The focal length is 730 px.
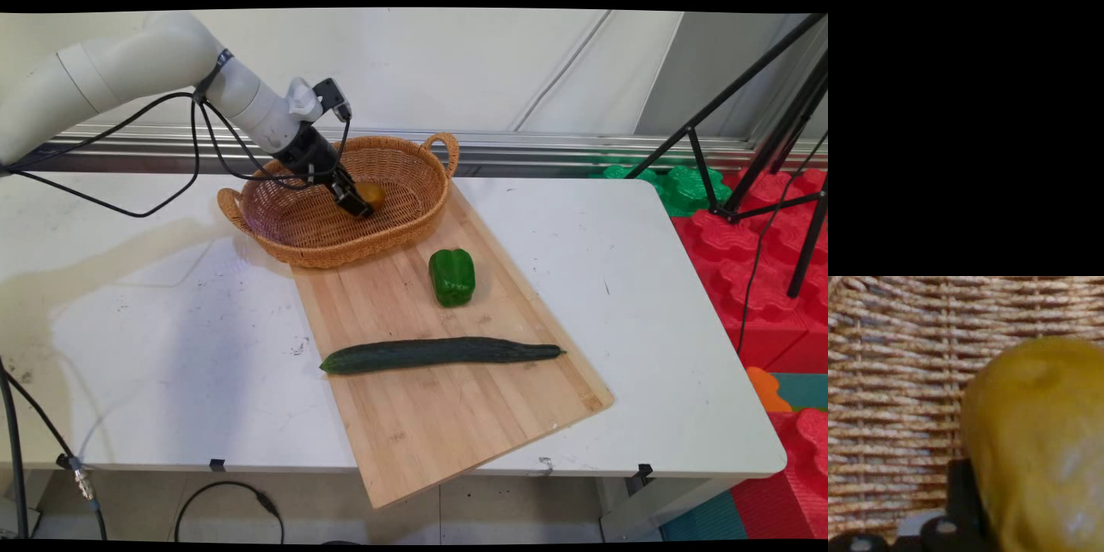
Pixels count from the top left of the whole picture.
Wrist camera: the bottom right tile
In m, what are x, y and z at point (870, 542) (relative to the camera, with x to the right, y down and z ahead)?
(-0.017, 0.023, 0.133)

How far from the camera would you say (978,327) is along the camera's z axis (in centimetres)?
23.5

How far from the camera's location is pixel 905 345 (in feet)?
0.765

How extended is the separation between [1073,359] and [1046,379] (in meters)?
0.011

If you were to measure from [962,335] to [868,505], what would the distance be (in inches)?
2.42

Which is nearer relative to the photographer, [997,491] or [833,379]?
[997,491]

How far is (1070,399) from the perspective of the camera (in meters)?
0.157

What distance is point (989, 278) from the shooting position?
0.783 ft

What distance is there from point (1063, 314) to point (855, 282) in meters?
0.069

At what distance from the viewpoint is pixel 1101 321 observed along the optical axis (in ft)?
0.770

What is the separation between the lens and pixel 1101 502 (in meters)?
0.146

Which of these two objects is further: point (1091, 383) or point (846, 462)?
point (846, 462)

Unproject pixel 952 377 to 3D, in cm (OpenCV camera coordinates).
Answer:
(-0.4, -1.1, 23.0)

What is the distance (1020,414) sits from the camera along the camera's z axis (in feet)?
0.521

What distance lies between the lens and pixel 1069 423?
0.153m

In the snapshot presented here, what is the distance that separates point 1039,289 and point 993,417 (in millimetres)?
88

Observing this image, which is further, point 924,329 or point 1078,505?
point 924,329
